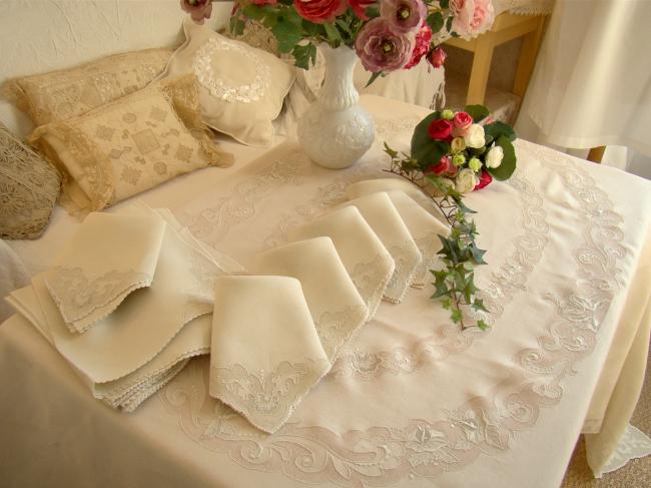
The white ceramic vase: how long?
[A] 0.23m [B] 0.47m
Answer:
A
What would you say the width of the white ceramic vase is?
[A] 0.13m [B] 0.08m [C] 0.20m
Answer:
A
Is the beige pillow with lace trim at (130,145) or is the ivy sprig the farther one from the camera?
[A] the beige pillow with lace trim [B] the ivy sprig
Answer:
A
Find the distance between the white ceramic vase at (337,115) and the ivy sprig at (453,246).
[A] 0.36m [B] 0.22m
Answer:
A
